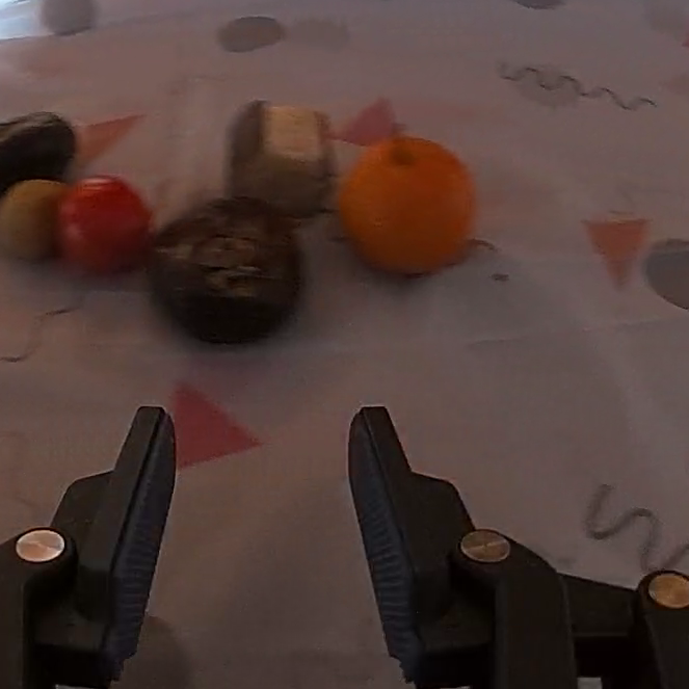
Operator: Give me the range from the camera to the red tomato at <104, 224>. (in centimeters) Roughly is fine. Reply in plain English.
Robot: About 18 centimeters from the camera.
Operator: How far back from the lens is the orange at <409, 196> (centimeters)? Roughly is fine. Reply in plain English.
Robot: Roughly 16 centimeters.
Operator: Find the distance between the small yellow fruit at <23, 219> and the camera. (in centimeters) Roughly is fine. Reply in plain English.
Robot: Estimated at 19 centimeters.
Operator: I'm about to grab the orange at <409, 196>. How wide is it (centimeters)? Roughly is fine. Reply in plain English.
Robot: Around 4 centimeters, I'd say.
